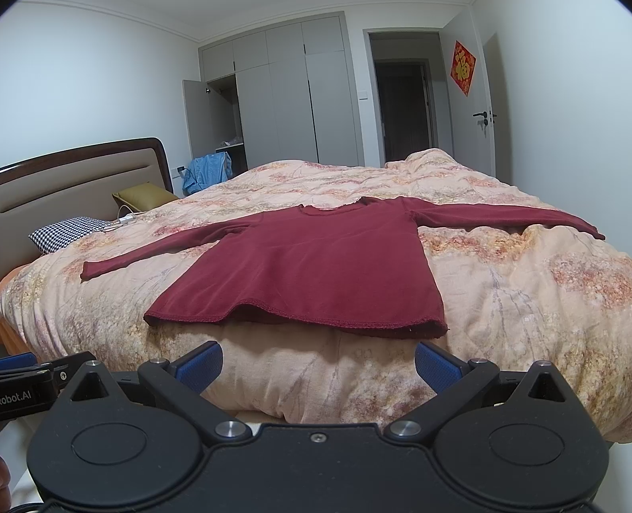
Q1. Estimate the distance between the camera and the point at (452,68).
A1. Around 7.6 feet.

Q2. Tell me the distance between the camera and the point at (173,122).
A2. Around 8.5 feet.

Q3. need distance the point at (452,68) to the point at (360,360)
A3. Around 10.3 feet.

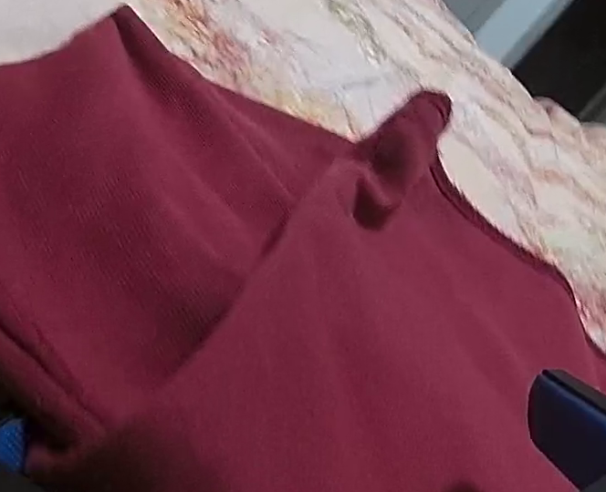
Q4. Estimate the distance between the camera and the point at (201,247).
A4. Around 0.5 feet.

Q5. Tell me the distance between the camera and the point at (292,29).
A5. Around 1.5 feet.

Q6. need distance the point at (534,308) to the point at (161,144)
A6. Around 0.6 feet.

